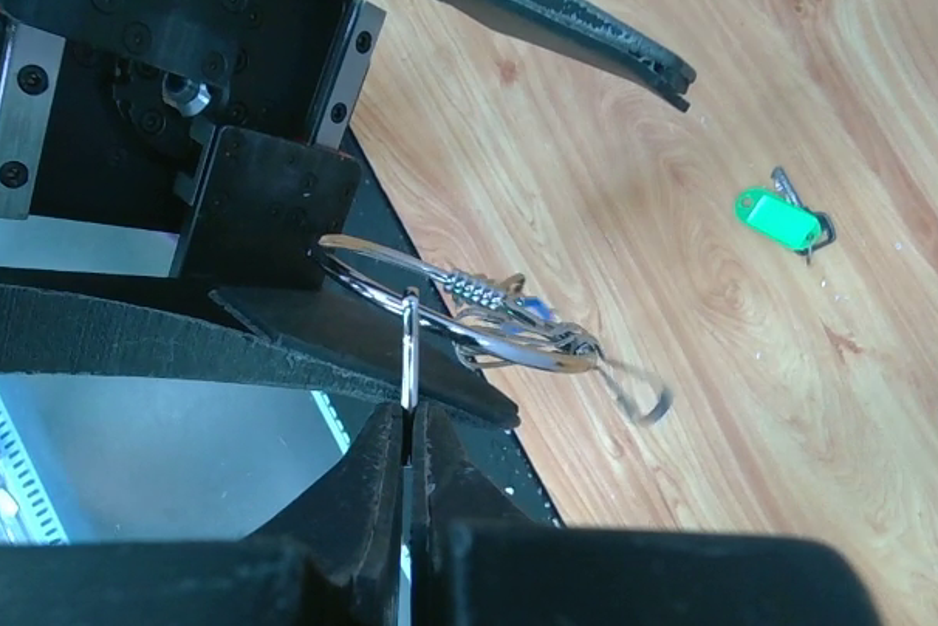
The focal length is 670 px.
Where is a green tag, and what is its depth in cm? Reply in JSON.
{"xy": [780, 219], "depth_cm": 38.0}
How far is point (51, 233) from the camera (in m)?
0.611
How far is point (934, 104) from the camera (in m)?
0.350
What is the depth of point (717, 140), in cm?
39.3
